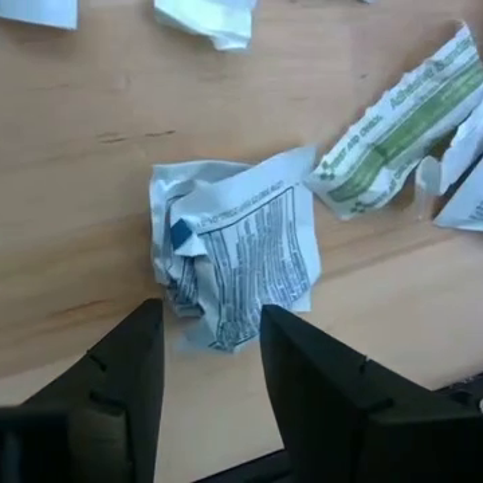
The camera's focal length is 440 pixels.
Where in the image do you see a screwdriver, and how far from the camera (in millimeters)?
I can't see the screwdriver here.
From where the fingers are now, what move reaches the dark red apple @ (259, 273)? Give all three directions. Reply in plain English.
I don't see the dark red apple anywhere in the frame.
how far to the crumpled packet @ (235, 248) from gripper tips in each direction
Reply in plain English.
4mm to the right, 19mm up and 2mm forward to reach the crumpled packet @ (235, 248).
